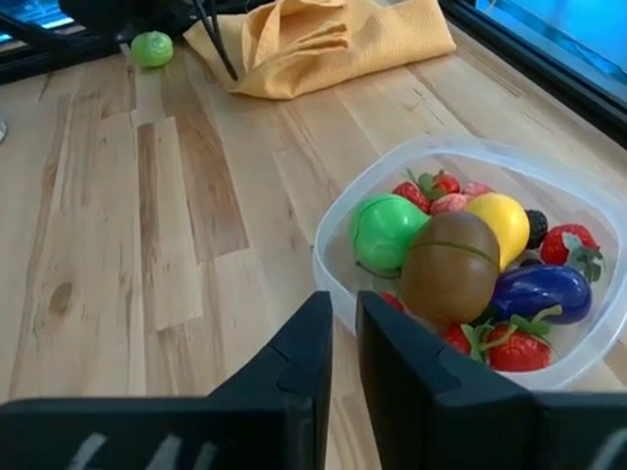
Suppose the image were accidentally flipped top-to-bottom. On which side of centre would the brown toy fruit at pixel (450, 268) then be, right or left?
Right.
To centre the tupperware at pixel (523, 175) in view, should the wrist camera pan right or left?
Right.
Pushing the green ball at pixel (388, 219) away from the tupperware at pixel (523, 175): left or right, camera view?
Left.
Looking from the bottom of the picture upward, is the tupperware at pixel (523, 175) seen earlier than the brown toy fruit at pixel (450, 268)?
No.
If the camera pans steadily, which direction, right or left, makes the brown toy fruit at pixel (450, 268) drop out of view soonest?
Left.
